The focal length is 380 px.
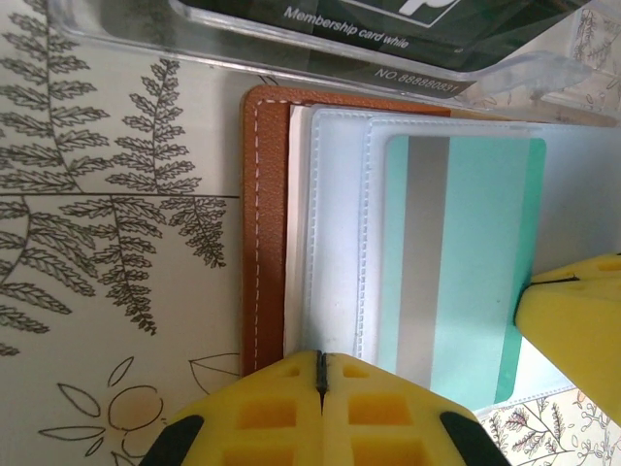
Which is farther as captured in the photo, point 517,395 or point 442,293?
point 517,395

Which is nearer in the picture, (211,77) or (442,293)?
(211,77)

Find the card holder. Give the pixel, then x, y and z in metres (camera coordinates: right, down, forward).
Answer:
(267, 223), at (-0.010, -0.002, 0.083)

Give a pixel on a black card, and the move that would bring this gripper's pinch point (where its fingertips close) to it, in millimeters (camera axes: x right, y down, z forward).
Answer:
(388,24), offset (13, -75, -21)

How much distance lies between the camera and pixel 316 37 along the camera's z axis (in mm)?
72

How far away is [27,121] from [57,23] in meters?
0.02

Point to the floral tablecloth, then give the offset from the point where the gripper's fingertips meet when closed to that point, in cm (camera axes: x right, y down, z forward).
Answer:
[116, 194], offset (-3.9, -4.2, -2.3)

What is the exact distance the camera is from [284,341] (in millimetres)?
90

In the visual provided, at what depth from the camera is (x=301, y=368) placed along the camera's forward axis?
8.1cm

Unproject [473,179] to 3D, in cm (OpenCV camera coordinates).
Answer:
(4.3, -1.5, 10.2)

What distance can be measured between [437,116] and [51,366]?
4.08 inches

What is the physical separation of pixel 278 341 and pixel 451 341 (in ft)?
0.17

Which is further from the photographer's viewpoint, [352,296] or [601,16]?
[601,16]

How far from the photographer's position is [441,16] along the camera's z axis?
72 millimetres

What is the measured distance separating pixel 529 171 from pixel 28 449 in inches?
5.40

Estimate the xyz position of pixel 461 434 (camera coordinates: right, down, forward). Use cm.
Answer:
(2.2, 3.0, 5.6)

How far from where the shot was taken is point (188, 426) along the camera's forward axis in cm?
6.0

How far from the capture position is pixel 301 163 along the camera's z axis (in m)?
0.08

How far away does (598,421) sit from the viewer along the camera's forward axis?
20.4 cm

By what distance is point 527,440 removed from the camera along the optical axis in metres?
0.17
